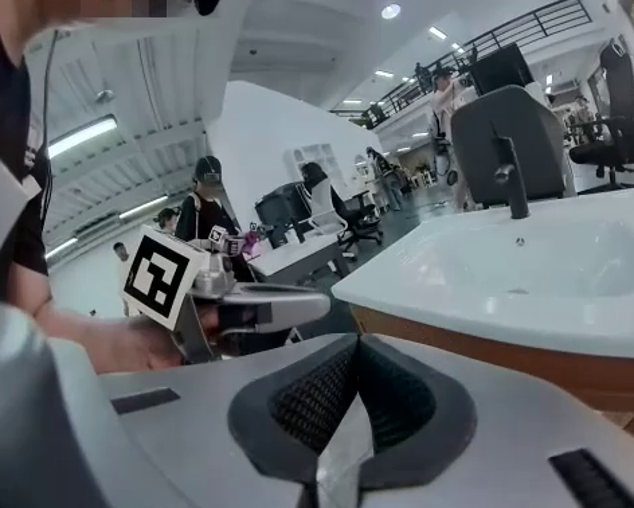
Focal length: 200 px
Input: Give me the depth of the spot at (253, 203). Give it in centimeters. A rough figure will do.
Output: ~301 centimeters
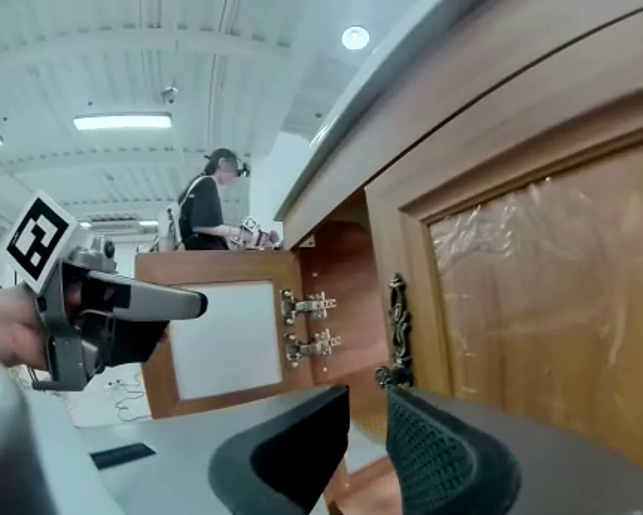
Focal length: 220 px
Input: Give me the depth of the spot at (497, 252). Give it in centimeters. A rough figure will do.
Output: ~9 centimeters
